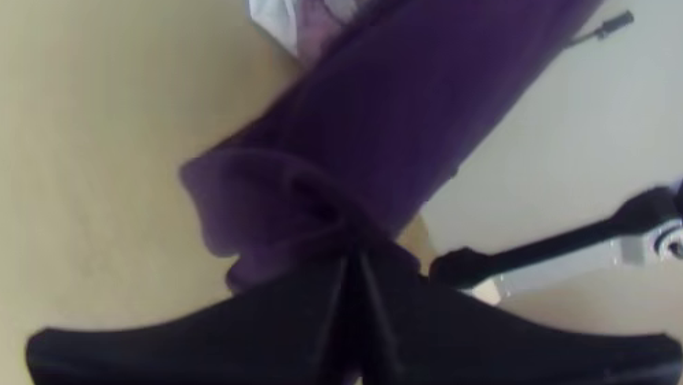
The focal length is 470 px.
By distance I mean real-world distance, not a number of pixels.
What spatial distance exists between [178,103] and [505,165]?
161.1 cm

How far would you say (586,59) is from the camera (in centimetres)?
165.3

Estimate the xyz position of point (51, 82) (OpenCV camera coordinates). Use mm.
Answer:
(-221, -77, 303)

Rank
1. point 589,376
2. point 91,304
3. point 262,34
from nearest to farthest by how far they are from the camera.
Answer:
point 589,376, point 91,304, point 262,34

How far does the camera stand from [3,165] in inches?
9.97

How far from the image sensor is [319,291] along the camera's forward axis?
75 millimetres

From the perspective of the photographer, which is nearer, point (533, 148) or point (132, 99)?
point (132, 99)

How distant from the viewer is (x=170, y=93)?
1.363ft

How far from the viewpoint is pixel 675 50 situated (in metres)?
1.514

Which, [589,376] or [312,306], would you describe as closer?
[589,376]

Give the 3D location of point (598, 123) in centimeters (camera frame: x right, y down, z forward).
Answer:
(104.1, -25.6, 169.5)

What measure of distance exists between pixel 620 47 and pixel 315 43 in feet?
5.119

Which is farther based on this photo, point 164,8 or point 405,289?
point 164,8

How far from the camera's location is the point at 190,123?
1.402ft

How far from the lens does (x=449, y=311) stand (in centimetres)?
6.3

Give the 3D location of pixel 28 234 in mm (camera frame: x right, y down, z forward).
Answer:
(-202, 33, 257)

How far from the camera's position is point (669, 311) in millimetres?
1625

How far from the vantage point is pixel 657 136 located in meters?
1.625

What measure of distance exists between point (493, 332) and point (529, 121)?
187.8cm

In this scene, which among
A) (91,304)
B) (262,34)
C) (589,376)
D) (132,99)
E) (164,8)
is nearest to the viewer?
(589,376)

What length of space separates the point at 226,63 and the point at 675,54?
1.850 m

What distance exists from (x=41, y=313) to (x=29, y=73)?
173 mm

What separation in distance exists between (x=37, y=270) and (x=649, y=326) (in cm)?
214.9
